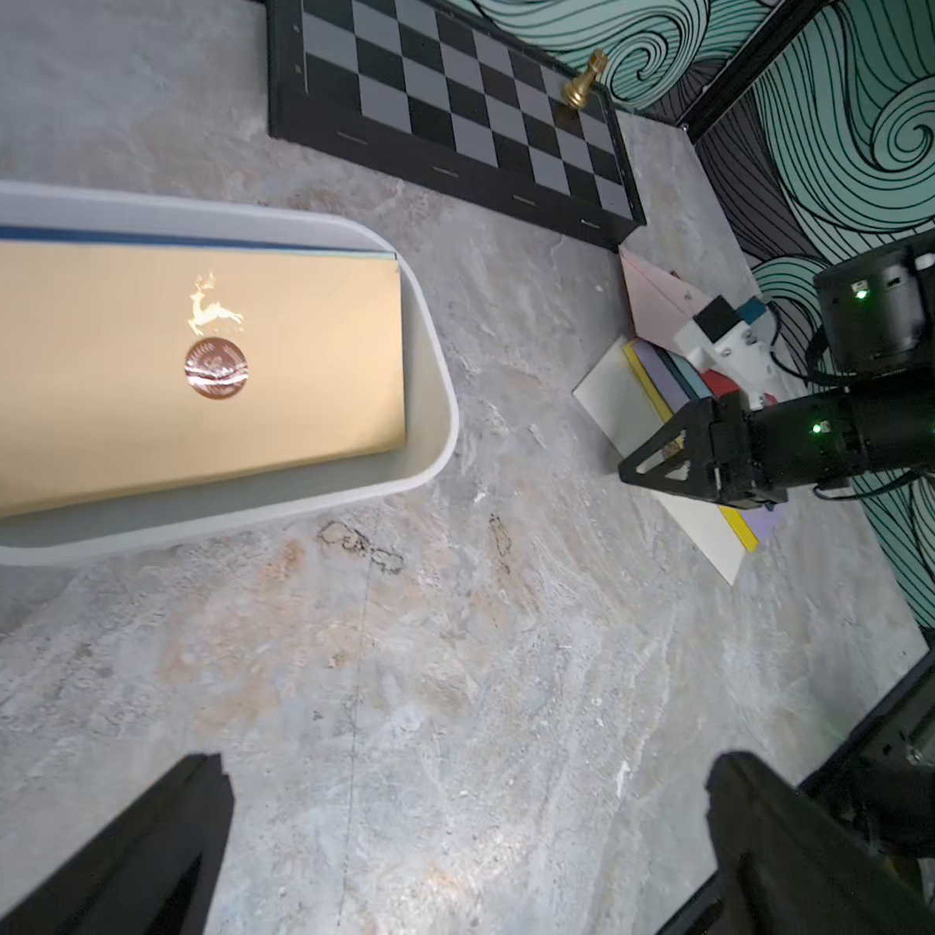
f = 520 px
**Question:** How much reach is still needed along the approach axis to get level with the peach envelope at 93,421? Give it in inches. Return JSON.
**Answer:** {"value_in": 6.8}

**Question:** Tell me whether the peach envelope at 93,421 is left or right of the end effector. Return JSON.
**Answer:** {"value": "left"}

